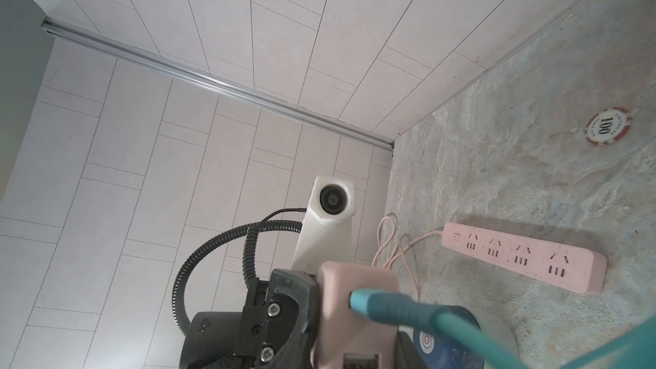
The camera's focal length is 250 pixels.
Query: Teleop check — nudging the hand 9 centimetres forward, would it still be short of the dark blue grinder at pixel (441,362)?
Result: Yes
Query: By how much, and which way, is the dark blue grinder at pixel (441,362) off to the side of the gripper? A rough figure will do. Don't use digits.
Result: Eleven centimetres right
